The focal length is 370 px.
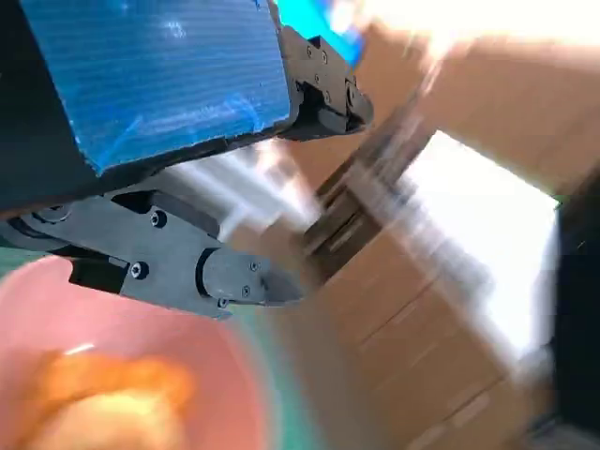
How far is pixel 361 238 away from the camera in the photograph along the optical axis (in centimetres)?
286.0

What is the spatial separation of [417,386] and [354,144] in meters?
2.023

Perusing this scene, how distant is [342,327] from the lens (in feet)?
8.540

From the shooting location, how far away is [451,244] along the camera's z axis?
2.490m

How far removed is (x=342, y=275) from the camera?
2803 mm

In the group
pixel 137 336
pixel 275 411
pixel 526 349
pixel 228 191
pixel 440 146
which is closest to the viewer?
pixel 137 336

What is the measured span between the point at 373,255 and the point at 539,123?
4.781 ft

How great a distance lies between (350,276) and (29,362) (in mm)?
2611

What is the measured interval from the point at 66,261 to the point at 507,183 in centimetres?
276.1

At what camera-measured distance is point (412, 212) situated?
2.742m

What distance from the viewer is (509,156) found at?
2.533m

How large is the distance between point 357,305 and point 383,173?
111.2 cm

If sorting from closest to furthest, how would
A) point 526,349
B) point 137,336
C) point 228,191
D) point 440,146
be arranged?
point 137,336 → point 228,191 → point 526,349 → point 440,146

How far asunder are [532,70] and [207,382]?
10.774 feet

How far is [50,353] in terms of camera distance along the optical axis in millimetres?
243

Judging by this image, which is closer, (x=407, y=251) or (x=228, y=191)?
(x=228, y=191)

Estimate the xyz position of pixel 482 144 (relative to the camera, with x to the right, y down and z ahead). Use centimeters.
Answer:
(134.5, -60.5, 267.7)

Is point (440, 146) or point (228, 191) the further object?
point (440, 146)

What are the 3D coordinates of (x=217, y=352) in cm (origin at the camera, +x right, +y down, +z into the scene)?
(-7.0, 10.7, 31.6)

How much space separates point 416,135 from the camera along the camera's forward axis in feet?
9.881

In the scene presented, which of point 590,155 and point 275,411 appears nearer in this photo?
point 275,411

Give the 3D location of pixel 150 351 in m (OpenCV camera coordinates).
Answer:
(-0.127, 0.106, 0.312)

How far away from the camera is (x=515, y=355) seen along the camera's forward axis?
2048 millimetres
